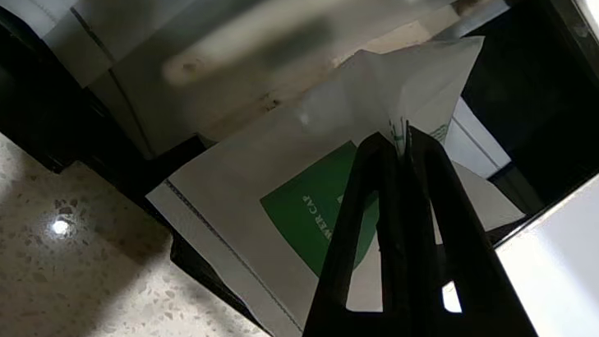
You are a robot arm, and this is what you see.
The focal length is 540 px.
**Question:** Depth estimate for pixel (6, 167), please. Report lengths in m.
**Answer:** 0.218

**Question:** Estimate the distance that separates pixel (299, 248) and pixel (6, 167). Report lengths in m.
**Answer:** 0.134

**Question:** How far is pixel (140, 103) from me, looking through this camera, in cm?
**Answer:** 19.1

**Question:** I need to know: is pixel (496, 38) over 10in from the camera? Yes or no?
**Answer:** no

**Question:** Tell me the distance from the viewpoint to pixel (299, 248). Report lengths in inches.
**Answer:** 5.8

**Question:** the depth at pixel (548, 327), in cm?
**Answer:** 47.4

